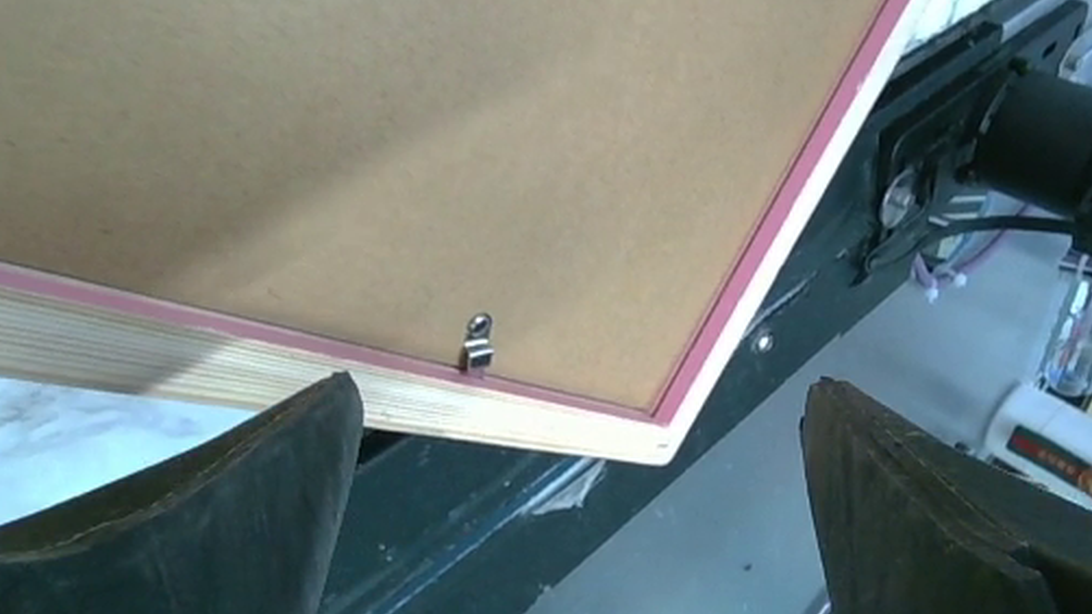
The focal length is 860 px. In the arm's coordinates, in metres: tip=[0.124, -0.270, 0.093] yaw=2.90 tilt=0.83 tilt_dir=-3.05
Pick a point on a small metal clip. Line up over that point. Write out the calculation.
Small metal clip: pixel (477, 353)
Spot straight below the gripper: (370, 251)
Offset right in the image ≈ 0.023 m
Offset up in the image ≈ -0.042 m
Image right, in the arm's axes = (cos(yaw), sin(yaw)) = (cos(2.90), sin(2.90)) = (-0.971, 0.239)
Image up, in the arm's axes = (-sin(yaw), cos(yaw)) = (-0.239, -0.971)
Move = offset right × image right + offset up × image up = 0.023 × (-0.971, 0.239) + (-0.042) × (-0.239, -0.971) = (-0.012, 0.046) m
Goal = tip + move = (0.124, -0.270) + (-0.012, 0.046) = (0.112, -0.224) m
Length of the move = √((-0.012)² + 0.046²) = 0.048 m
Lined up before the move (within 0.02 m)? 0.048 ≥ 0.02, so no
